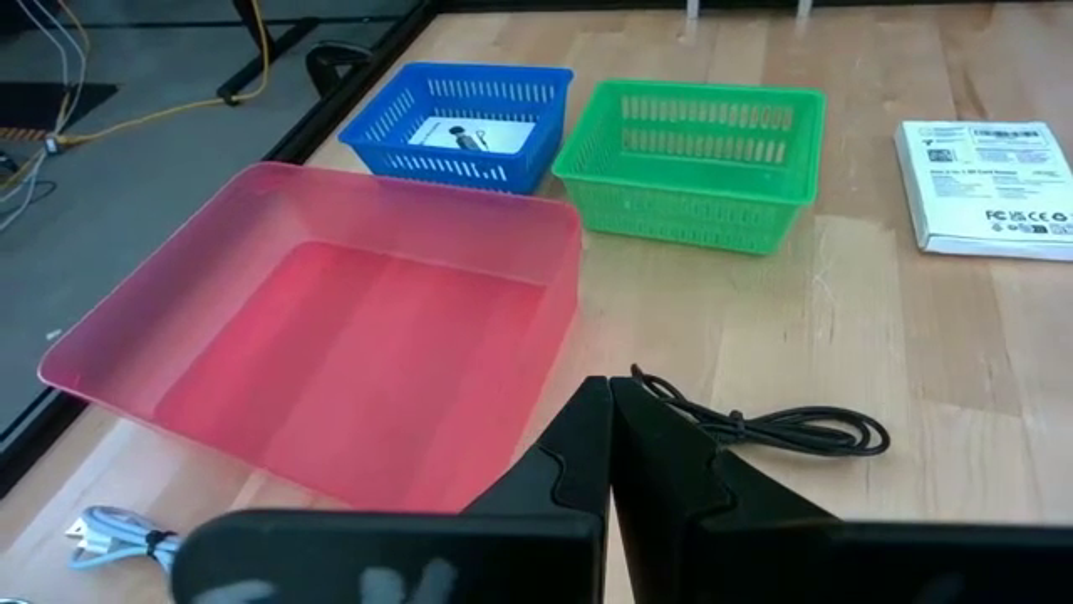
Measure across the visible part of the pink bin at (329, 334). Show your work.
True size ≈ 19.0 cm
Edge pixels: (256, 465), (371, 177)
Size in pixels = sqrt((371 - 256)^2 + (465 - 177)^2) = 310 px
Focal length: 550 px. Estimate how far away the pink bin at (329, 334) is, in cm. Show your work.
Depth = focal length * true size / size in pixels = 550 * 19.0 / 310 = 33.7 cm
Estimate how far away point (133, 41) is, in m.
3.267
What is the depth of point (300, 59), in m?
2.747
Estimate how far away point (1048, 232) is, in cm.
30.7
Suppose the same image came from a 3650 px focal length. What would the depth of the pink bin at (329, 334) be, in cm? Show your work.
Depth = focal length * true size / size in pixels = 3650 * 19.0 / 310 = 223.7 cm
